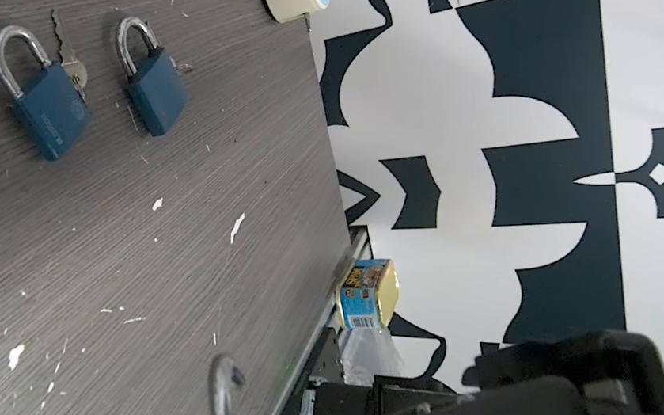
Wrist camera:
Q1. How far do you reckon the point at (x=290, y=297) is from the point at (x=442, y=6) (cm)?
A1. 37.4 centimetres

Q2. distance from camera to the point at (x=603, y=11) (cm)?
A2. 64.9 centimetres

Q3. Is the point at (x=76, y=226) nearer to the point the photo was taken from than the point at (x=327, y=140)? True or false?
A3. true

Q4. depth from camera for the point at (x=640, y=386)
Measure in cm.
A4. 16.1 centimetres

Q5. Quick one: the point at (x=528, y=118) or the point at (x=290, y=297), which is farther out from the camera?
A5. the point at (x=528, y=118)

Q6. Quick one: depth of the point at (x=442, y=6) (cm)?
A6. 67.8 centimetres

Q7. Quick check: how far is the point at (x=640, y=386) from the point at (x=528, y=118) (cm)?
A7. 58.0 centimetres

